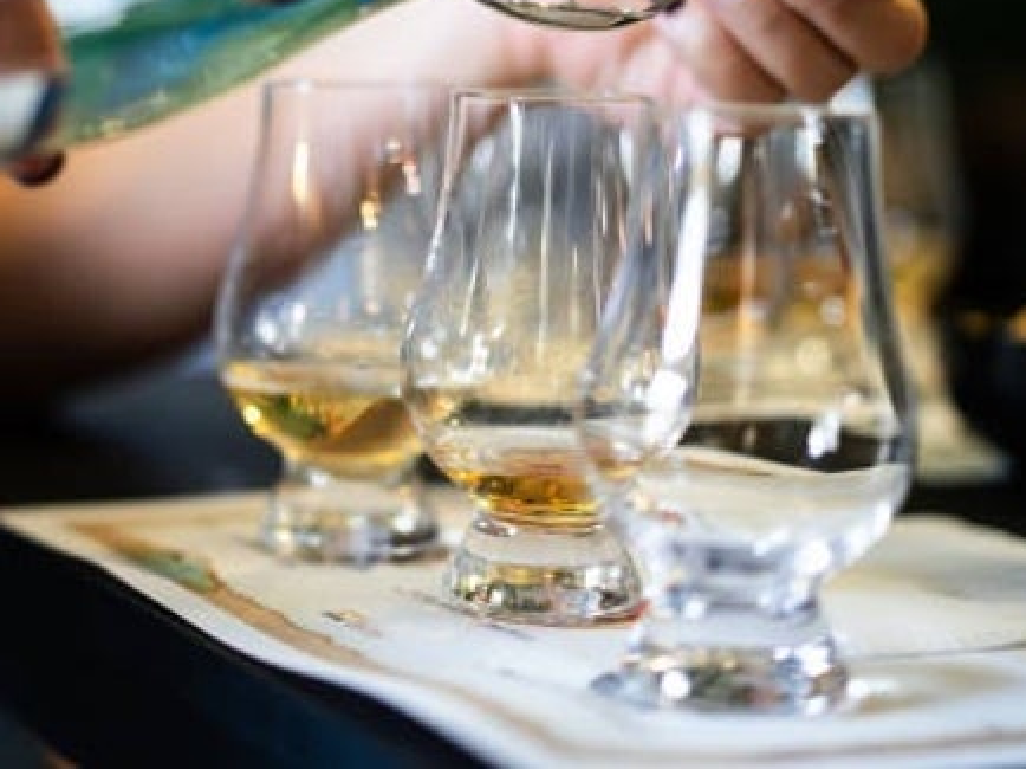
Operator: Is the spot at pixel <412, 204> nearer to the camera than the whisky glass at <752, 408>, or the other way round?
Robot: Going with the whisky glass at <752, 408>.
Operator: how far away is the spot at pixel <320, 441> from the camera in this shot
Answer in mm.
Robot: About 931 mm.
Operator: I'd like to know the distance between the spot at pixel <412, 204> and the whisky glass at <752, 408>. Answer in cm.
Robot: Best guess: 15 cm.
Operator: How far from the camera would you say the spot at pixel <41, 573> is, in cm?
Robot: I'd estimate 92 cm.
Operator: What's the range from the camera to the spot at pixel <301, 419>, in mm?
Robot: It's 929 mm away.
